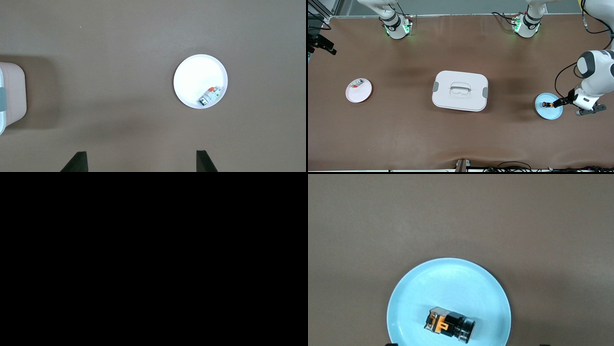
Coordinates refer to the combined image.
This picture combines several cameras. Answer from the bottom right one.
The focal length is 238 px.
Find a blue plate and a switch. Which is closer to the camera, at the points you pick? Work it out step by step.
Blue plate: pixel (408, 302), depth ≈ 36.7 cm
Switch: pixel (450, 325), depth ≈ 33.3 cm
Comparison: 33.3 < 36.7
Closer to the camera: switch
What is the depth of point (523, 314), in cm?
37.3
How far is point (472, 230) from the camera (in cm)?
36.8
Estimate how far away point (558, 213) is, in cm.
36.6
